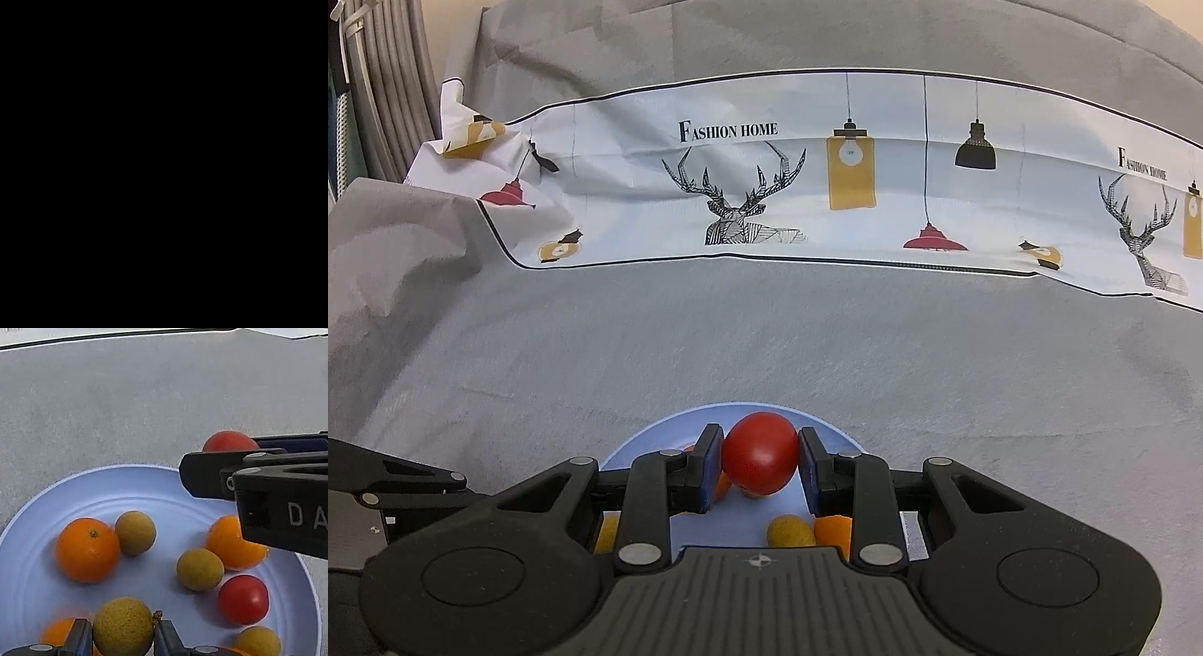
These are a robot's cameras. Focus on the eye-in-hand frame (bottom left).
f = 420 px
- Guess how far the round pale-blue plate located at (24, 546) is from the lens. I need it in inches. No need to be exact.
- Approx. 10 inches
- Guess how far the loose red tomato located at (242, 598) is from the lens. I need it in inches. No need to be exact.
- Approx. 10 inches
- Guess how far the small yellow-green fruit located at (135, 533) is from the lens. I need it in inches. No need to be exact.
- Approx. 10 inches
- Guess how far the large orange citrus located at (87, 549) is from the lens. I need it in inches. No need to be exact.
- Approx. 10 inches
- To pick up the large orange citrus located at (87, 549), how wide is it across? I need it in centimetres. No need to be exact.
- Approx. 4 centimetres
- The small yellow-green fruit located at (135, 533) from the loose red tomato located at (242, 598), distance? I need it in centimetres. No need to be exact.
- Approx. 8 centimetres
